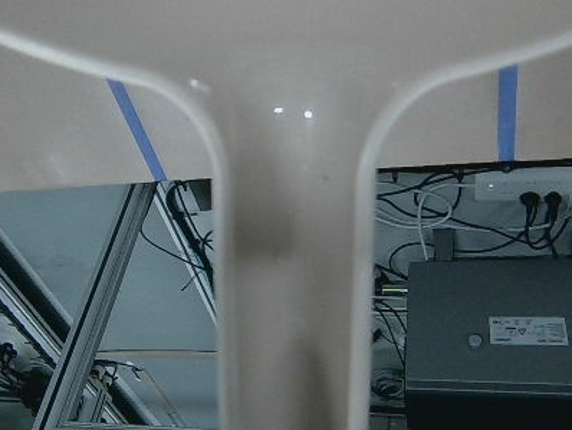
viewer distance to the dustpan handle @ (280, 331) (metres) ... 0.14
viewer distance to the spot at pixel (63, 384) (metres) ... 1.11
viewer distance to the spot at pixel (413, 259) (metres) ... 1.52
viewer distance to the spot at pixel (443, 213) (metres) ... 1.41
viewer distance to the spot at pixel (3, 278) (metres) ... 2.09
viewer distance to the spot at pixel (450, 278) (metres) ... 1.39
